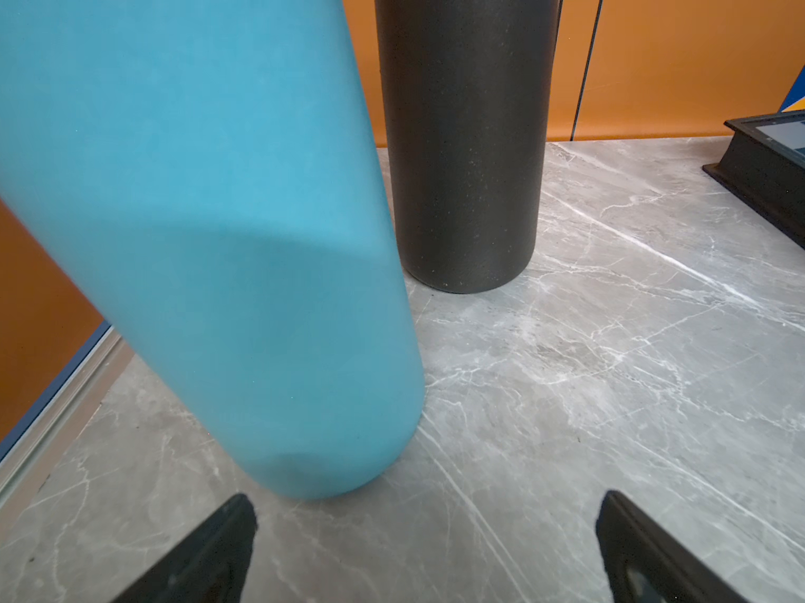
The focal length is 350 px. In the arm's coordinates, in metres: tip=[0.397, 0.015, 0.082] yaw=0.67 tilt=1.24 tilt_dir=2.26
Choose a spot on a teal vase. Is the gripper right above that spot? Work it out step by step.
Teal vase: pixel (218, 235)
Going straight down, the gripper lands at: (437, 566)
Gap right in the image ≈ -0.039 m
Gap up in the image ≈ 0.030 m
Image right, in the arm's axes = (cos(yaw), sin(yaw)) = (cos(0.67), sin(0.67)) = (0.784, 0.621)
Image up, in the arm's axes = (-sin(yaw), cos(yaw)) = (-0.621, 0.784)
Move = gap right · image right + gap up · image up = -0.039 · (0.784, 0.621) + 0.030 · (-0.621, 0.784) = (-0.049, -0.001) m
Target = tip + move = (0.397, 0.015) + (-0.049, -0.001) = (0.348, 0.014) m
Distance to move = √((-0.049)² + (-0.001)²) = 0.049 m
Lined up (within 0.02 m)? 0.049 ≥ 0.02, so no
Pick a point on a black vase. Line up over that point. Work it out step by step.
Black vase: pixel (466, 143)
Going straight down, the gripper lands at: (437, 566)
Gap right in the image ≈ 0.019 m
Gap up in the image ≈ 0.139 m
Image right, in the arm's axes = (cos(yaw), sin(yaw)) = (cos(0.67), sin(0.67)) = (0.784, 0.621)
Image up, in the arm's axes = (-sin(yaw), cos(yaw)) = (-0.621, 0.784)
Move = gap right · image right + gap up · image up = 0.019 · (0.784, 0.621) + 0.139 · (-0.621, 0.784) = (-0.071, 0.121) m
Target = tip + move = (0.397, 0.015) + (-0.071, 0.121) = (0.326, 0.136) m
Distance to move = √((-0.071)² + 0.121²) = 0.140 m
Lined up already (within 0.02 m)? 0.140 ≥ 0.02, so no
